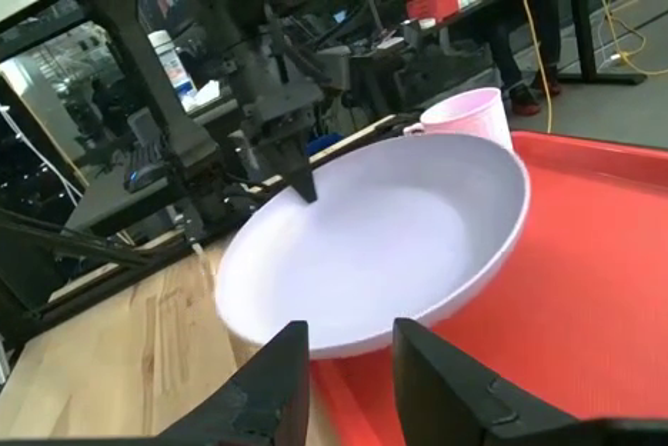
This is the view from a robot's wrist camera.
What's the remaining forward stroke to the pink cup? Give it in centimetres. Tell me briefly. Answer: 39.9 cm ahead.
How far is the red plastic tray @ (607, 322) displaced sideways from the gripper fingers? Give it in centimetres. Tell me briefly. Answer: 18.6 cm right or so.
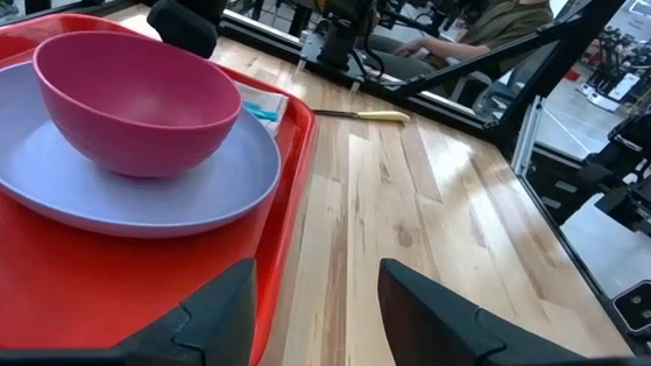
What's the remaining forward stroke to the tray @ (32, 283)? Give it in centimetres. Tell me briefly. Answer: 9.9 cm ahead.
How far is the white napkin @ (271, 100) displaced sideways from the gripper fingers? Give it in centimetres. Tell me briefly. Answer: 3.4 cm left or so.
